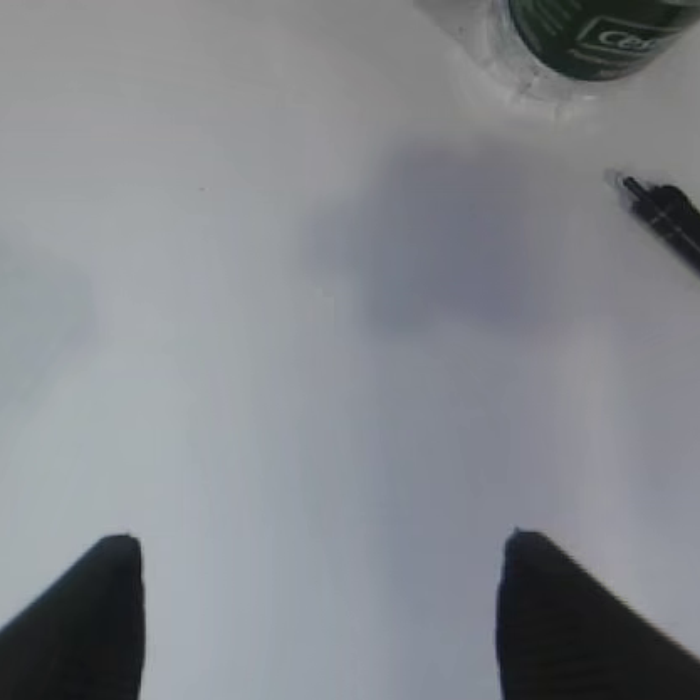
Prompt: Along the approach direction, how far must the gripper still advance to reach the bottle (m)?
Response: It's 0.19 m.

Prompt: Tell me the end-effector-frame translation to the black pen. Use m.
Response: Move the gripper 0.12 m right, 0.02 m up and 0.20 m forward.

Prompt: What left/right and up/down correction puts the bottle dead ahead of the jaws (m)?
Response: Translate 0.08 m right and 0.07 m up.

